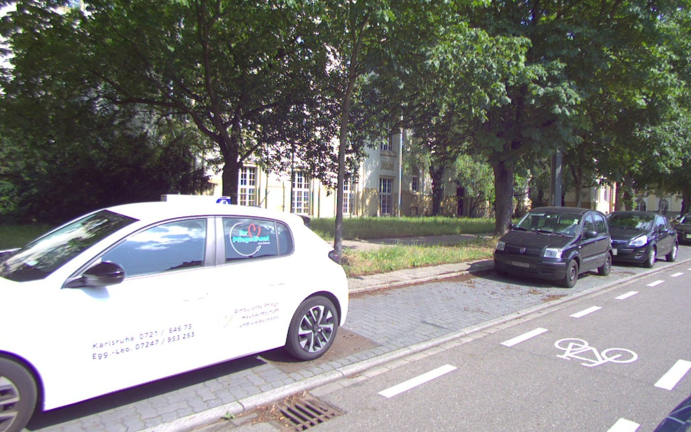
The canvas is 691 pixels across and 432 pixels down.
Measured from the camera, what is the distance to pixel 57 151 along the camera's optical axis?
13720 mm

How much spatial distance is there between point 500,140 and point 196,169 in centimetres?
1376

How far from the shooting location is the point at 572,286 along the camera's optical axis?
815 centimetres

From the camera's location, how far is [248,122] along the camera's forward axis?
1628 centimetres

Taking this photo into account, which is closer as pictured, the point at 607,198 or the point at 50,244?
the point at 50,244

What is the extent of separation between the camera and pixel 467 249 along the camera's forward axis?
12304mm

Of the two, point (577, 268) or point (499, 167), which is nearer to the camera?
point (577, 268)

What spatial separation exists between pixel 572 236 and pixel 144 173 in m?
15.8

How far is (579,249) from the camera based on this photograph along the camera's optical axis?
8.53 meters

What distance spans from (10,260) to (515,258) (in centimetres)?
794

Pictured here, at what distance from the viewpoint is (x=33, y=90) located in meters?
9.81

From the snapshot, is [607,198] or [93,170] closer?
[93,170]

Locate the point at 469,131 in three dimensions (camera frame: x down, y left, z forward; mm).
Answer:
(-3280, -5020, 16910)

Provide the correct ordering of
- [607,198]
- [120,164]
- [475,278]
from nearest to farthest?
[475,278] → [120,164] → [607,198]

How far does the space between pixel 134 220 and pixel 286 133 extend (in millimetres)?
11591

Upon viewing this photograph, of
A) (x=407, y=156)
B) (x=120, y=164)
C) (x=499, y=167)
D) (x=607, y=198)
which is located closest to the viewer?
(x=499, y=167)

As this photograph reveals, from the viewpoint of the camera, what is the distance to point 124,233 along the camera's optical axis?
3071mm

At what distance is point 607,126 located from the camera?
2033cm

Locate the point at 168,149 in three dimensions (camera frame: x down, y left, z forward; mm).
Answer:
(-2762, 7681, 18206)

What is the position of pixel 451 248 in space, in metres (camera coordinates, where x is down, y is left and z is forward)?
(0.92, -3.17, 12.55)

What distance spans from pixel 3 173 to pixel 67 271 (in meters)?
18.7

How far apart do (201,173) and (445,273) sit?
14.8 meters

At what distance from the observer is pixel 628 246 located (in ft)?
36.8
